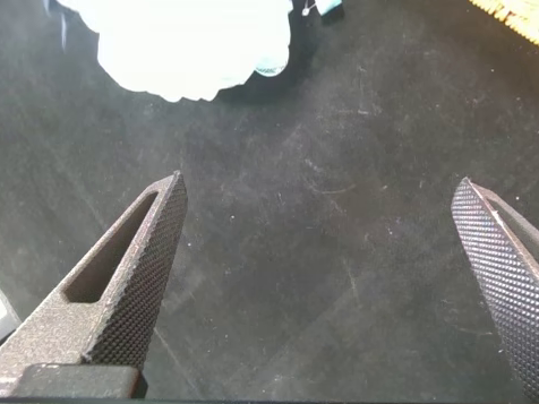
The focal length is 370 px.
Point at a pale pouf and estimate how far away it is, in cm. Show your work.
Pixel: (194, 45)
Edges: (97, 50), (289, 50)
Size in the image = 289 - 97 = 192 px
Physical size: about 12.5 cm
Distance from the camera = focal length * physical size / size in the image = 370 * 12.5 / 192 = 24.1 cm
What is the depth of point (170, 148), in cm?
30.4
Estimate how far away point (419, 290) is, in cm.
23.4
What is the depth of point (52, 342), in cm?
7.2
